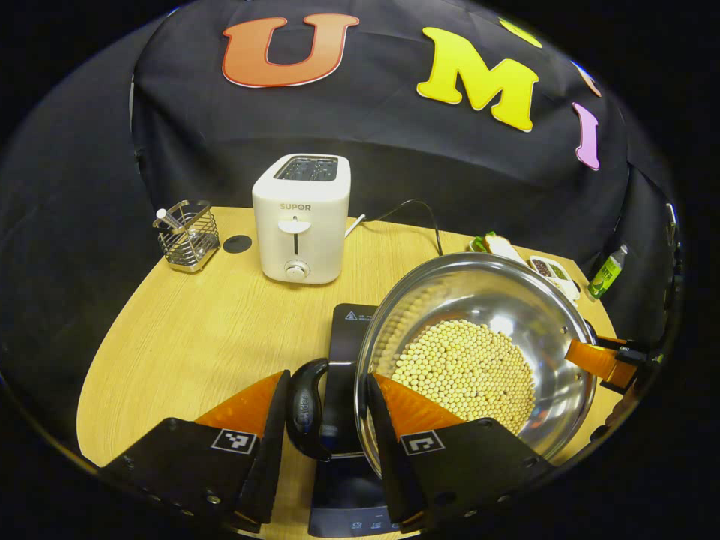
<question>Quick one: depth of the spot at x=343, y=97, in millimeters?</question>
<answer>379 mm</answer>
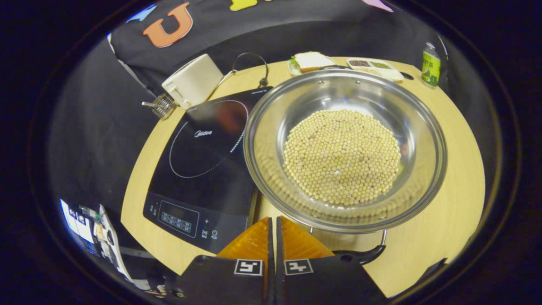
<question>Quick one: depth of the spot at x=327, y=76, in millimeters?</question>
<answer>232 mm</answer>
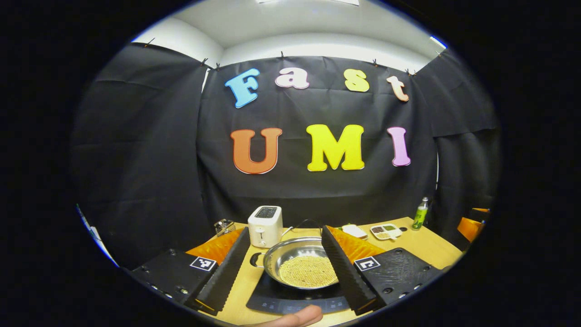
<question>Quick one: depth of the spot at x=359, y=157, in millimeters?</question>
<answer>785 mm</answer>
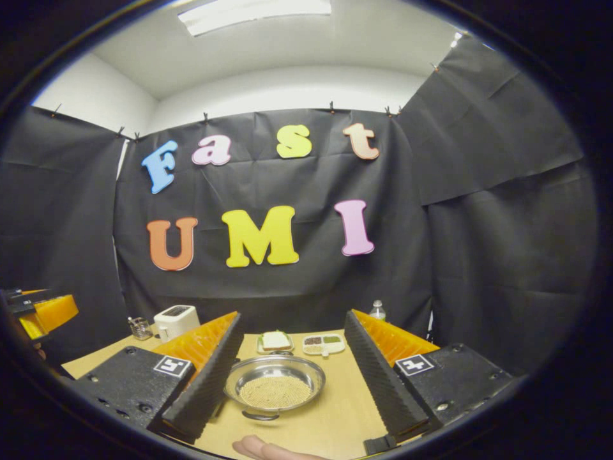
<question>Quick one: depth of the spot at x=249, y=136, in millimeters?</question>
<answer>1072 mm</answer>
